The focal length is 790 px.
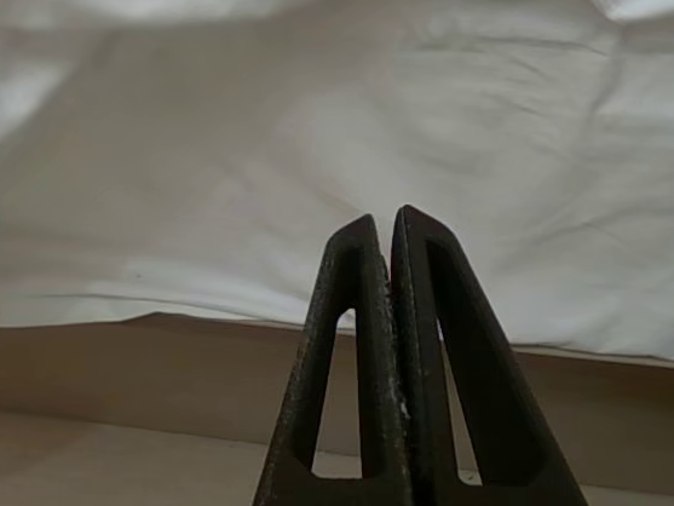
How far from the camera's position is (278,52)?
0.458m

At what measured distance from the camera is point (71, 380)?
841mm

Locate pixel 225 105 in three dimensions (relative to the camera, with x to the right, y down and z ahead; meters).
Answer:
(-0.068, -0.090, 0.488)

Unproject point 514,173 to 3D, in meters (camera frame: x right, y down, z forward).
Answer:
(0.106, -0.047, 0.474)

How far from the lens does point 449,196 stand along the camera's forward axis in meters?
0.493

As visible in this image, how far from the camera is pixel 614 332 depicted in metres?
0.525

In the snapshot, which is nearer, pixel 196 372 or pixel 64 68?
pixel 64 68

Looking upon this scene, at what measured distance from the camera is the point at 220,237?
1.837 feet

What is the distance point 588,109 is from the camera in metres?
0.443

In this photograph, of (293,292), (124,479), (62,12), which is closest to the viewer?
(62,12)

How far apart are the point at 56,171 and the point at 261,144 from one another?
160mm

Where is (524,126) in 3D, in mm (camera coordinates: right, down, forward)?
(107, -72, 457)

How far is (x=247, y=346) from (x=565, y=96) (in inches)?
15.42

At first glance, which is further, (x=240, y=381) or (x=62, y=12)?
(x=240, y=381)

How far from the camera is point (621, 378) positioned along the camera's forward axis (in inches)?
24.60

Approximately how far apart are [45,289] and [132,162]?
0.444ft

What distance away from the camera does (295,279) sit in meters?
0.560

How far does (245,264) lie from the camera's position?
22.45 inches

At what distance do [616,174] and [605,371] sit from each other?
0.707 ft

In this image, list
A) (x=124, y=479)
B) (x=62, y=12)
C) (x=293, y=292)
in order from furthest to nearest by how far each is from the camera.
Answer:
(x=124, y=479) > (x=293, y=292) > (x=62, y=12)

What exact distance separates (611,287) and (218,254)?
0.882 feet

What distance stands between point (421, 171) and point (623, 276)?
0.479ft

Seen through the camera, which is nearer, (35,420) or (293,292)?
(293,292)
